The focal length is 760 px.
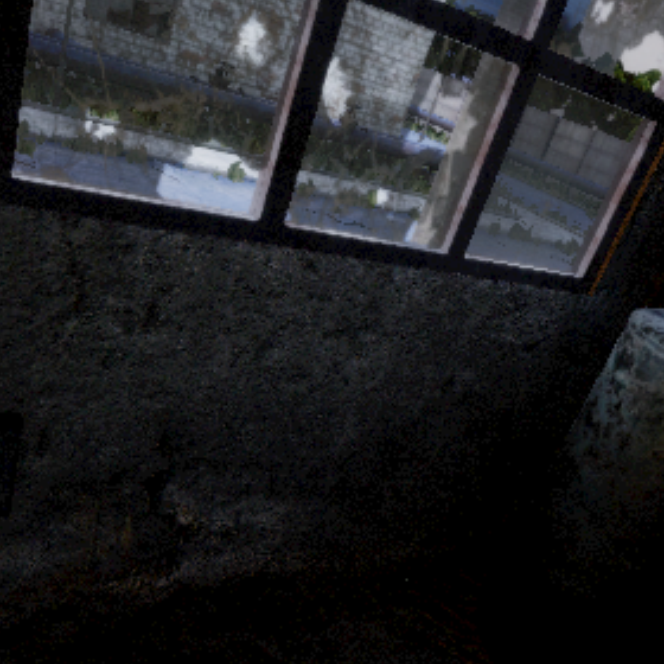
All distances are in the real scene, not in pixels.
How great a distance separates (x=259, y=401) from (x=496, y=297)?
1745 millimetres

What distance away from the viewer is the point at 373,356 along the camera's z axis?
4.71 m

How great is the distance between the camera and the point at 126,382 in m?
3.90

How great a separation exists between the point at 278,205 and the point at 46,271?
118cm

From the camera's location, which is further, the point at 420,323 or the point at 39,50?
the point at 39,50

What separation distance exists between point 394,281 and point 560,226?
2889 cm

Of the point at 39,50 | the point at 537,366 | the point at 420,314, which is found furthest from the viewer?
the point at 39,50

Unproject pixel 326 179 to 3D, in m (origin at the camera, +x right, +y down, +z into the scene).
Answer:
(-0.18, -4.40, 23.84)

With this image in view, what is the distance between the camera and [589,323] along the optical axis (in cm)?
570

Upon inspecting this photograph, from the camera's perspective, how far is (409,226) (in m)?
21.2

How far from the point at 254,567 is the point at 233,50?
25853 millimetres

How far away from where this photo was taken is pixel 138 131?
20.9 metres

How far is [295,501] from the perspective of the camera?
4945mm

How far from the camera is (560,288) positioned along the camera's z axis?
540 centimetres

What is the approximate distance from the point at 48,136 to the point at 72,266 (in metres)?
14.5

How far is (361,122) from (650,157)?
91.0ft

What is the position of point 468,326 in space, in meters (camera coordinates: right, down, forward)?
(0.89, 0.00, 5.03)

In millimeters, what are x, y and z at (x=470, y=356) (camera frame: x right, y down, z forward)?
(942, 203, 5186)

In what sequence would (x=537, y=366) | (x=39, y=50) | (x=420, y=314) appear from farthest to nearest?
(x=39, y=50) → (x=537, y=366) → (x=420, y=314)

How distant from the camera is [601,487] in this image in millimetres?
4814

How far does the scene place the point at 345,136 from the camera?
2666 centimetres
